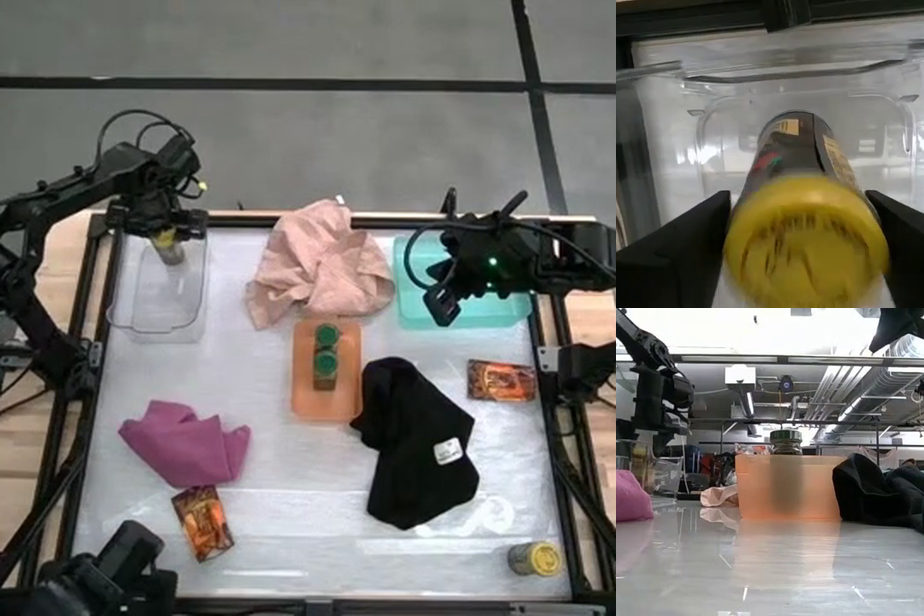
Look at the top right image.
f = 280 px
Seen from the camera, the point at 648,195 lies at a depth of 0.216 m.
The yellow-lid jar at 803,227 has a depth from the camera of 0.073 m.
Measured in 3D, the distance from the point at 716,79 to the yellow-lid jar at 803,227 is 0.146 m.
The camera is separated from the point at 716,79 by 0.192 m.
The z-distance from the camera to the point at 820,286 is 0.076 m.
